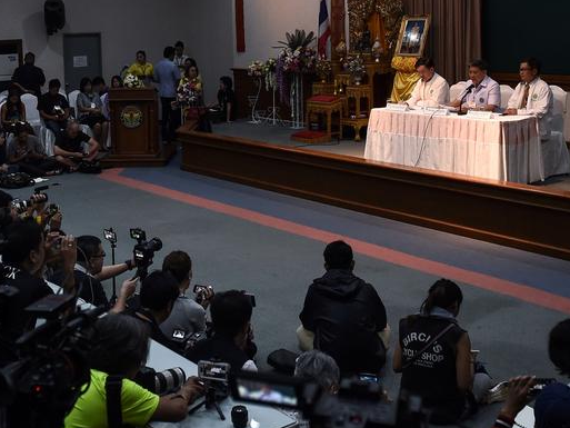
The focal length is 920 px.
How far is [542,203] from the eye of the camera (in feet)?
23.2

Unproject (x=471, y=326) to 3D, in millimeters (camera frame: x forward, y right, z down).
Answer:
(5648, 1141, 686)

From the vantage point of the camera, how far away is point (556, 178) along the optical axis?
27.8 feet

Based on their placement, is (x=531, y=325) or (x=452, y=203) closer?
(x=531, y=325)

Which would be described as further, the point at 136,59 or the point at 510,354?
the point at 136,59

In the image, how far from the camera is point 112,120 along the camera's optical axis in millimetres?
11237

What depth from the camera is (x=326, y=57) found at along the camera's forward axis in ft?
39.6

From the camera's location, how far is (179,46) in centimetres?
1361

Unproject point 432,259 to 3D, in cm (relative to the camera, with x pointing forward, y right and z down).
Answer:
(712, 114, 35)

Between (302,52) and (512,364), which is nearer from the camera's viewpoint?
(512,364)

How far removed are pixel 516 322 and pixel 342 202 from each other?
3.43 m

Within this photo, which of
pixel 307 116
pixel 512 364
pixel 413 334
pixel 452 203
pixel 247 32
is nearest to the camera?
pixel 413 334

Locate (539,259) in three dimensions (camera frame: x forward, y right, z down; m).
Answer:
(7.06, 1.94, 0.35)

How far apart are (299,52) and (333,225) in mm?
4261

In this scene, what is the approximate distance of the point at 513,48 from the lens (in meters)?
10.4

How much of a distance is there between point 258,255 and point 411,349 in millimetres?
3281

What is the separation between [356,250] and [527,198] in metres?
1.39

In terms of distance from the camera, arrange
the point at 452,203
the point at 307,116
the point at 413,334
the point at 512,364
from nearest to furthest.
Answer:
the point at 413,334 → the point at 512,364 → the point at 452,203 → the point at 307,116

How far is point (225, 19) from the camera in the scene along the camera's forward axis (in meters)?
14.6

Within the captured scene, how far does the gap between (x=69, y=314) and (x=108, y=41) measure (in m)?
13.0

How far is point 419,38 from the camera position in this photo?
1078 centimetres

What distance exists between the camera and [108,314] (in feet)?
9.36

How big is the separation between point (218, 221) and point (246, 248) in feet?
3.30
